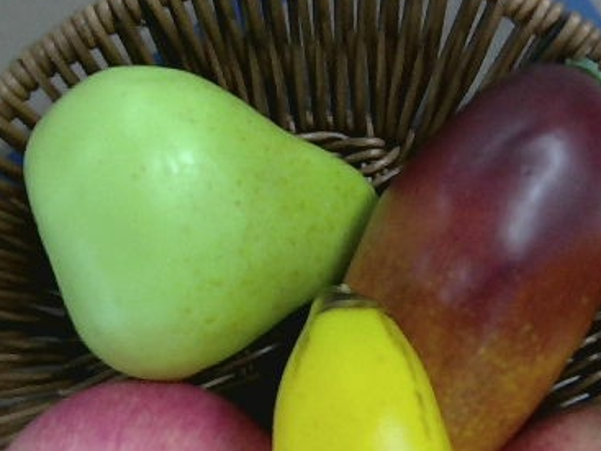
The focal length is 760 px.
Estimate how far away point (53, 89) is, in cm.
19.9
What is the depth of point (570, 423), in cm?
17.7
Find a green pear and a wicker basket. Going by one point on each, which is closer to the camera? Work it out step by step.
Green pear: pixel (195, 222), depth ≈ 16.8 cm
Wicker basket: pixel (359, 41), depth ≈ 21.1 cm
Depths: 16.8 < 21.1
Closer to the camera: green pear
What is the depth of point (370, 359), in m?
0.14
